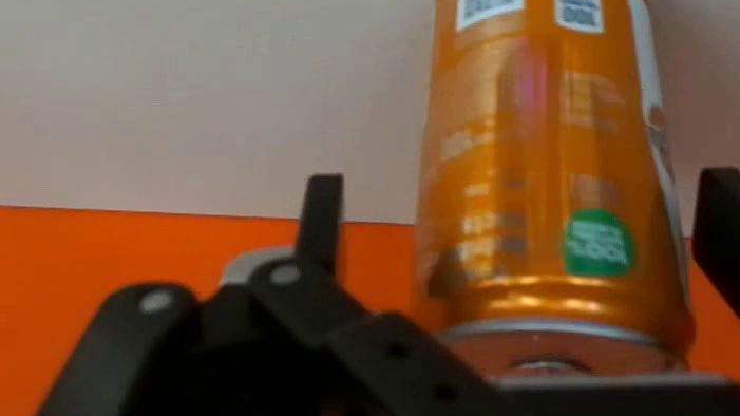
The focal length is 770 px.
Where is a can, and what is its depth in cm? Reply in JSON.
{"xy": [545, 112], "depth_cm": 15.6}
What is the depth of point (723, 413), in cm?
8.9
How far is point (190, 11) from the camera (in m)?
0.230
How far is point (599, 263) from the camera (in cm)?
13.8
